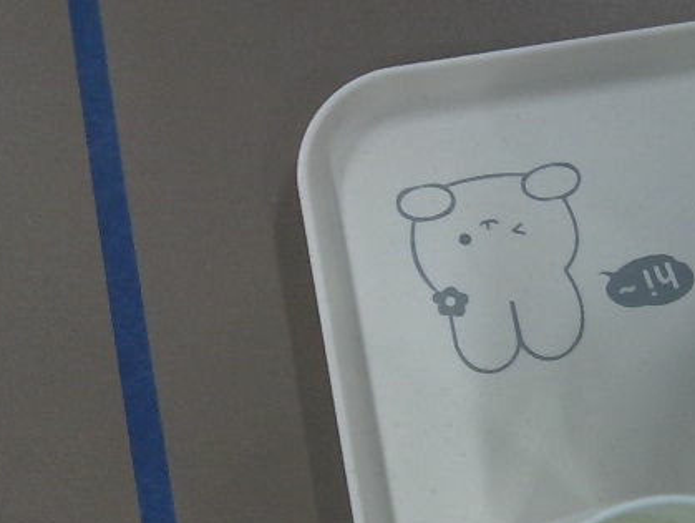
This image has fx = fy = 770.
### Give me the depth of pixel (405, 201).
a) 0.246 m
b) 0.105 m
c) 0.161 m
a)

### distance from pixel (442, 492) to pixel (405, 201)?
a) 0.091 m
b) 0.060 m
c) 0.208 m
d) 0.137 m
a)

### Checking: how far is pixel (218, 382) from pixel (271, 349)?
0.019 m

